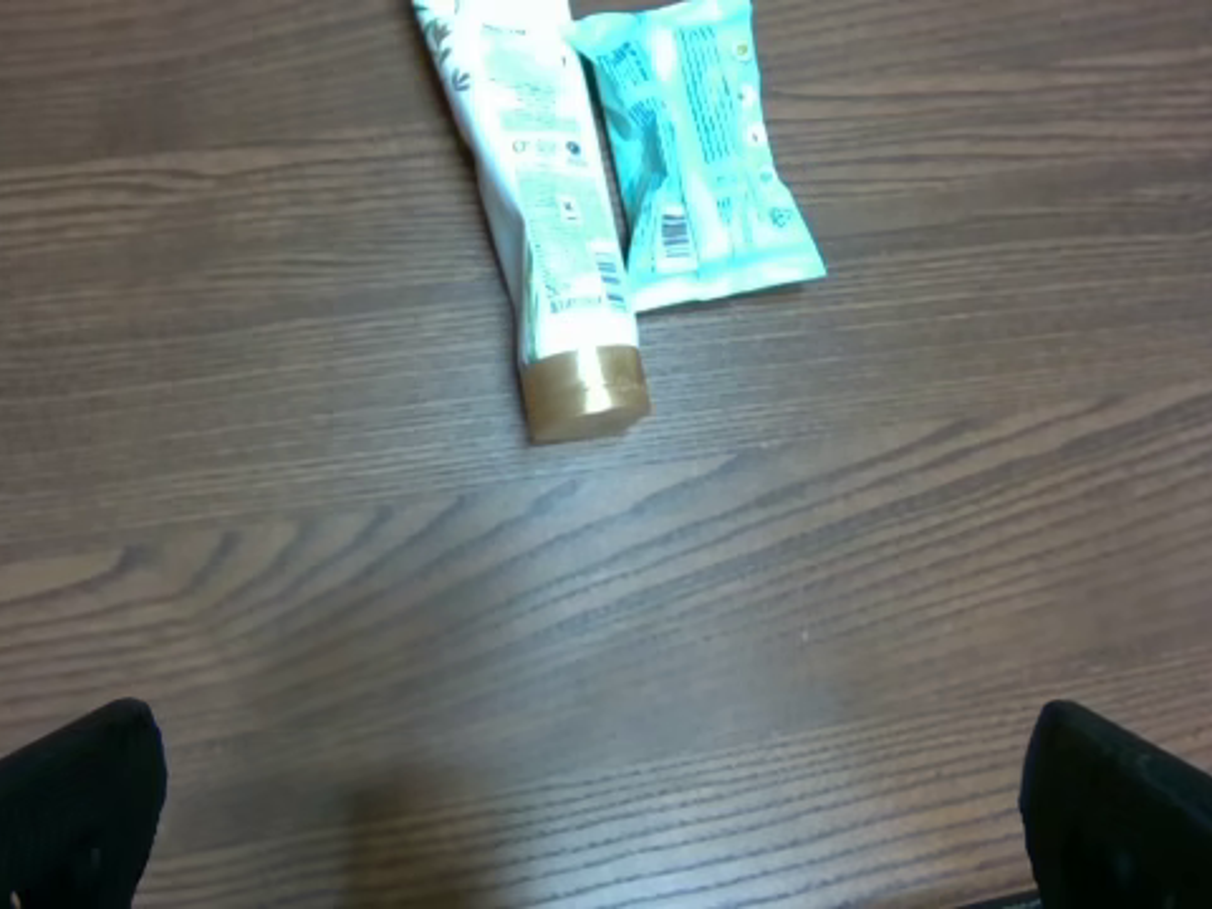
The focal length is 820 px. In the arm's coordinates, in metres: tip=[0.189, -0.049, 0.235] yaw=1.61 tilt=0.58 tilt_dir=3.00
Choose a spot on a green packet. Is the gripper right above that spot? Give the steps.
Green packet: pixel (723, 243)
Going straight down, the gripper lands at: (504, 607)
Gap right in the image ≈ 0.087 m
Gap up in the image ≈ 0.150 m
Image right, in the arm's axes = (cos(yaw), sin(yaw)) = (cos(1.61), sin(1.61)) = (-0.039, 0.999)
Image up, in the arm's axes = (-sin(yaw), cos(yaw)) = (-0.999, -0.039)
Move = gap right · image right + gap up · image up = 0.087 · (-0.039, 0.999) + 0.150 · (-0.999, -0.039) = (-0.153, 0.081) m
Target = tip + move = (0.189, -0.049) + (-0.153, 0.081) = (0.036, 0.032) m
Distance to move = √((-0.153)² + 0.081²) = 0.173 m
Lined up (within 0.02 m)? 0.173 ≥ 0.02, so no
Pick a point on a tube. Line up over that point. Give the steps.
Tube: pixel (506, 59)
Going straight down, the gripper lands at: (504, 607)
Gap right in the image ≈ -0.004 m
Gap up in the image ≈ 0.219 m
Image right, in the arm's axes = (cos(yaw), sin(yaw)) = (cos(1.61), sin(1.61)) = (-0.039, 0.999)
Image up, in the arm's axes = (-sin(yaw), cos(yaw)) = (-0.999, -0.039)
Move = gap right · image right + gap up · image up = -0.004 · (-0.039, 0.999) + 0.219 · (-0.999, -0.039) = (-0.219, -0.013) m
Target = tip + move = (0.189, -0.049) + (-0.219, -0.013) = (-0.030, -0.062) m
Distance to move = √((-0.219)² + (-0.013)²) = 0.219 m
Already lined up (within 0.02 m)? 0.219 ≥ 0.02, so no
